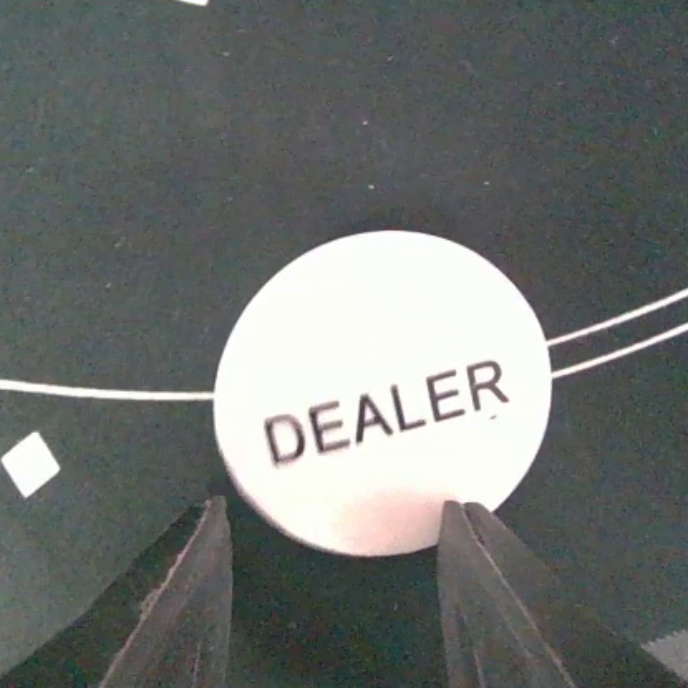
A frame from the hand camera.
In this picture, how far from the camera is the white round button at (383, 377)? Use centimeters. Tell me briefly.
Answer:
The distance from the camera to the white round button at (383, 377) is 9.1 centimeters.
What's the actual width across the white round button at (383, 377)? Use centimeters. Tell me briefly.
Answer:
Edge to edge, the white round button at (383, 377) spans 4.8 centimeters.
